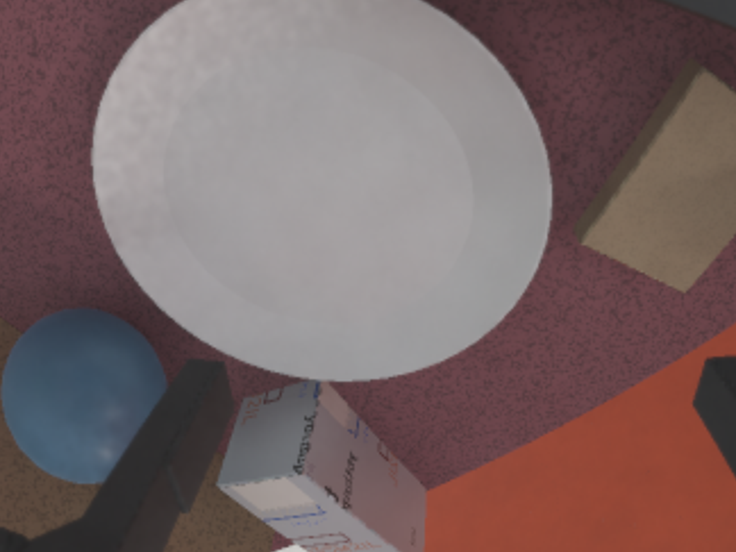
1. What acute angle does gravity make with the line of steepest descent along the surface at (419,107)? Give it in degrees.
89°
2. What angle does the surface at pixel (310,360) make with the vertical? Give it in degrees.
67°
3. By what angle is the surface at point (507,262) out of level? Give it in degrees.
22°
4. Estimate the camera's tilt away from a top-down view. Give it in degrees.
39°
